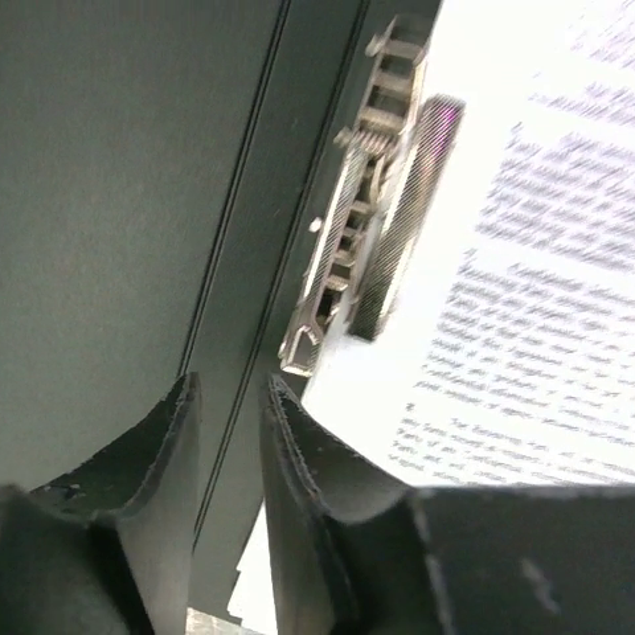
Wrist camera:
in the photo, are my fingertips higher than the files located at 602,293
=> No.
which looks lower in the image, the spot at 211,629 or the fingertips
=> In the image, the spot at 211,629 appears lower than the fingertips.
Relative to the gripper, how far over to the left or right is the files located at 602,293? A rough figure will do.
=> 4in to the right, roughly.
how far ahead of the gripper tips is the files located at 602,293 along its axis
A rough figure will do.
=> 1in ahead.
